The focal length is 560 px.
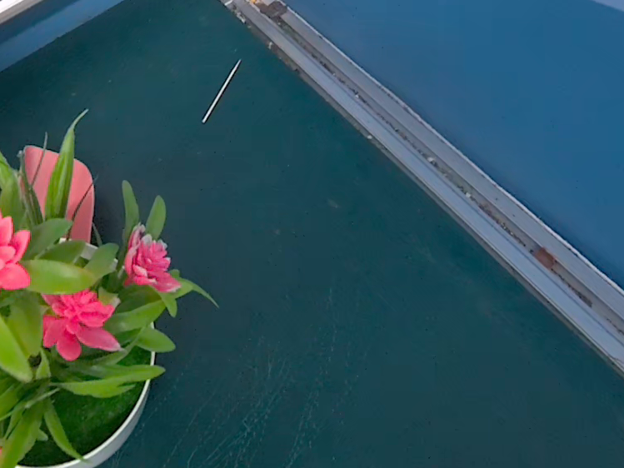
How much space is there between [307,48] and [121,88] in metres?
0.181

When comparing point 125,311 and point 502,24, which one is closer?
point 125,311

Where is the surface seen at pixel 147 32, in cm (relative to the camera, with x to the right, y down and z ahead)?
(-14.9, -17.2, 48.3)

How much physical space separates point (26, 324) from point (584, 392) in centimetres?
27.4

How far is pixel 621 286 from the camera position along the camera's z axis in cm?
40.5

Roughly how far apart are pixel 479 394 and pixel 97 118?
31.7 cm

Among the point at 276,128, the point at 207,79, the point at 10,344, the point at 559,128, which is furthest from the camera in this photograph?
the point at 207,79

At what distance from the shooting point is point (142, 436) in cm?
30.2

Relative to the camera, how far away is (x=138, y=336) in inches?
8.23

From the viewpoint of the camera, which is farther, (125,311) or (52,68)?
(52,68)

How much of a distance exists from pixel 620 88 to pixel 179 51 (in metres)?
0.301

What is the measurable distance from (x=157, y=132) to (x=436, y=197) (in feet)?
0.655

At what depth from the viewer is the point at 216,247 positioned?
365 millimetres

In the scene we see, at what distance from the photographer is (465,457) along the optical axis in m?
0.305

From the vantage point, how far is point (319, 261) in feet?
1.181

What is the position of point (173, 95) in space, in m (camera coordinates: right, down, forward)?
(-0.113, -0.106, 0.439)

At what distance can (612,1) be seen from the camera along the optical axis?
0.311m

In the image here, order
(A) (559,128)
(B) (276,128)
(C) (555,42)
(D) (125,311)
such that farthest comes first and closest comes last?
(B) (276,128), (A) (559,128), (C) (555,42), (D) (125,311)

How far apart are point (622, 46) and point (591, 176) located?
80 mm

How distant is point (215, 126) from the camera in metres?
0.420

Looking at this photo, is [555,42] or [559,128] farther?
[559,128]

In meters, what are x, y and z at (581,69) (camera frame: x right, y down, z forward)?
(0.132, -0.082, 0.346)

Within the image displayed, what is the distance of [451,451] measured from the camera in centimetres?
30.6
